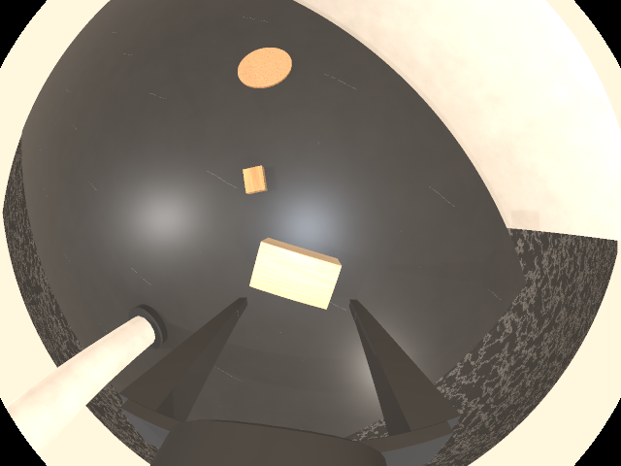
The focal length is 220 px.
Is it pixel column 546, row 271 or the block near column 295, row 273 that's closer to the camera?
The block near column 295, row 273.
The coaster near column 264, row 68 — depth?
272mm.
distance from camera to pixel column 241, row 359?
314mm.
Depth estimate for pixel column 467, row 104, please.
352mm.
